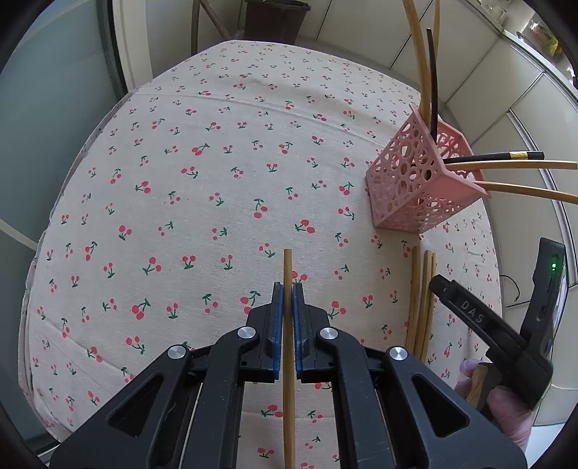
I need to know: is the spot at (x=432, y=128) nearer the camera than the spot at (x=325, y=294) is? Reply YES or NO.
YES
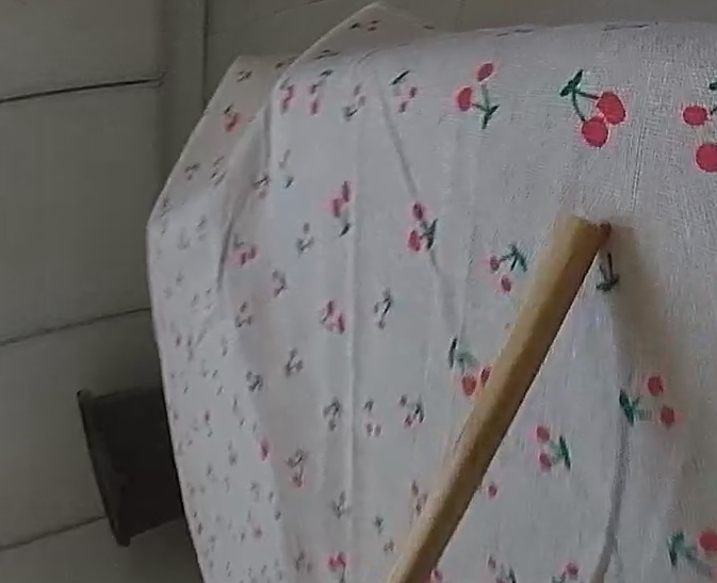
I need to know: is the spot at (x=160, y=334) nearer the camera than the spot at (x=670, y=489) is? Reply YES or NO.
NO
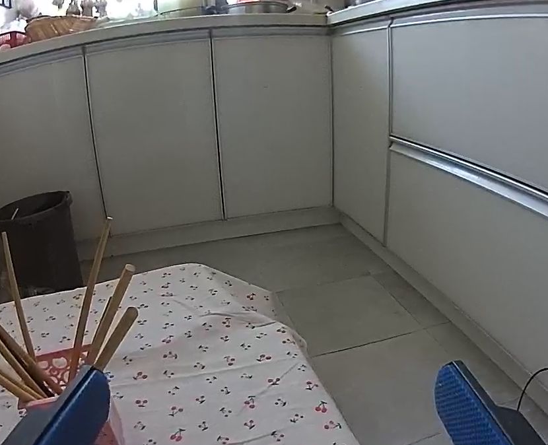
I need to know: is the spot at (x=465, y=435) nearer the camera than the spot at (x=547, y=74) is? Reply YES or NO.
YES
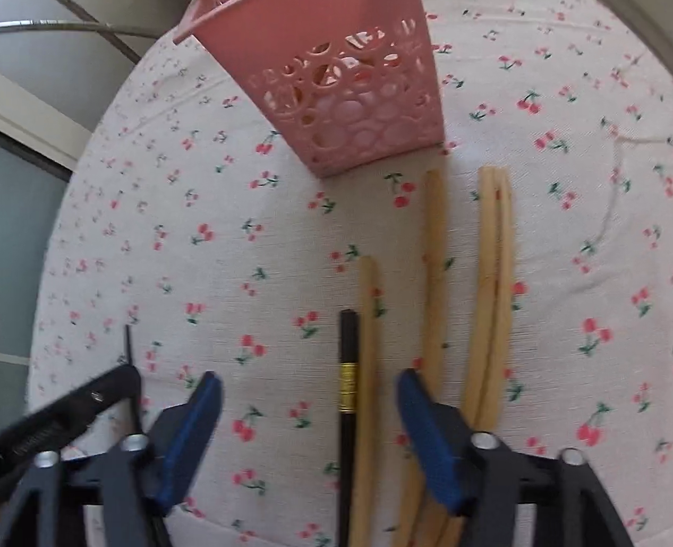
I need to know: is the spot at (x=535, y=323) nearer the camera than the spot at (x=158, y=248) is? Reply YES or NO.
YES
